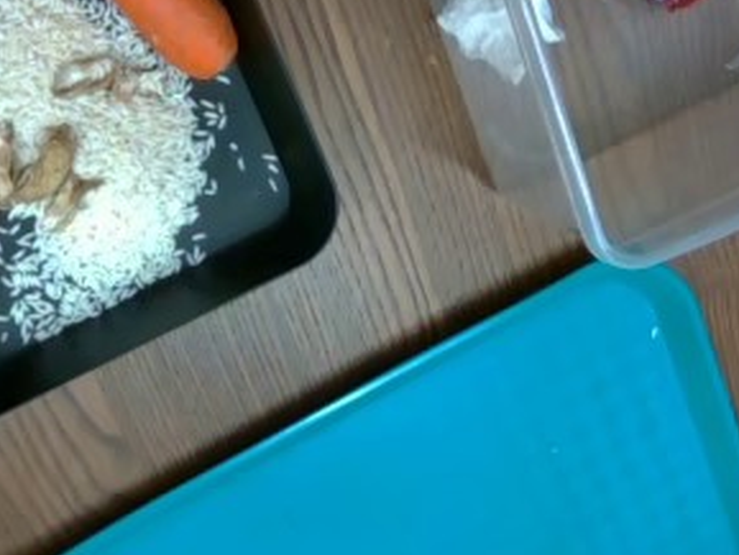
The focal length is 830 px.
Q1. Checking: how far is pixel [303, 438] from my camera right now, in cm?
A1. It's 39.4 cm away.

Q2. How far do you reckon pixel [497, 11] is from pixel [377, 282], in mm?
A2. Around 127 mm, point to point.

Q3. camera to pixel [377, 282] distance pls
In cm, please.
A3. About 38.9 cm from the camera.

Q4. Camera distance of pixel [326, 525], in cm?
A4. Somewhere near 40.9 cm.

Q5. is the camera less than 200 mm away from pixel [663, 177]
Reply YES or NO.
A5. NO.

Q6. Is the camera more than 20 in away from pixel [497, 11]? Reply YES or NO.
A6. NO.

